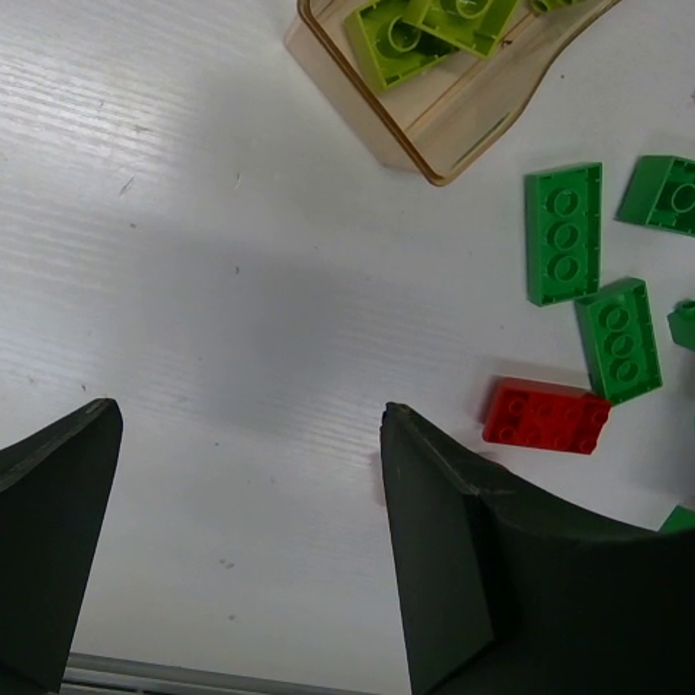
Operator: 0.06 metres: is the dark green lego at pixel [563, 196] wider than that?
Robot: no
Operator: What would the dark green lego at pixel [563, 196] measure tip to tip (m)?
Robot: 0.064 metres
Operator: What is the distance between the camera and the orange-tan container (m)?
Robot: 0.255 metres
